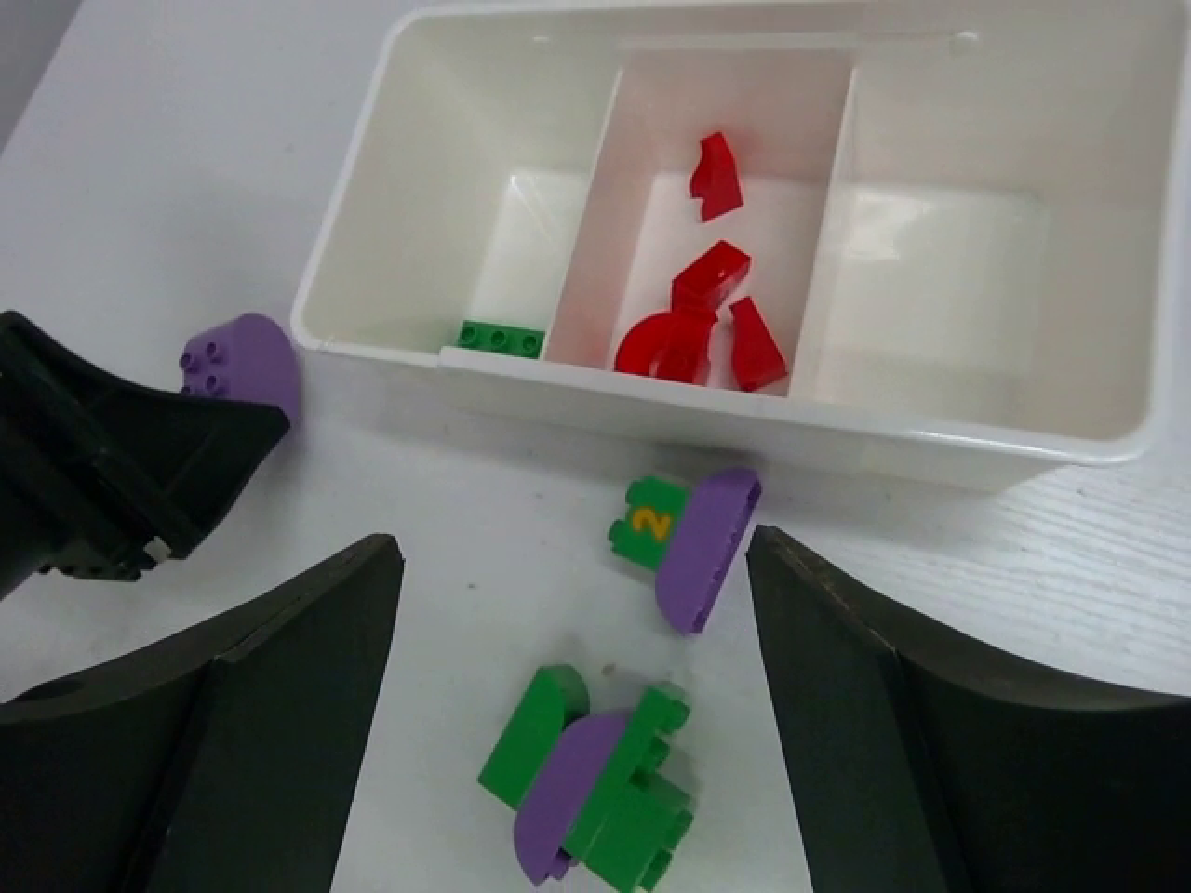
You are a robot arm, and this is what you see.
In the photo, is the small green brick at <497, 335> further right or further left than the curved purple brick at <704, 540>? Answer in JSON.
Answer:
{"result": "left"}
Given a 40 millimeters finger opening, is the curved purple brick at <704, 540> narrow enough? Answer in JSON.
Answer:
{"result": true}
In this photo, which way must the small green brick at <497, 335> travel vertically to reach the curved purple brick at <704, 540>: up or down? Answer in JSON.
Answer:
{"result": "down"}
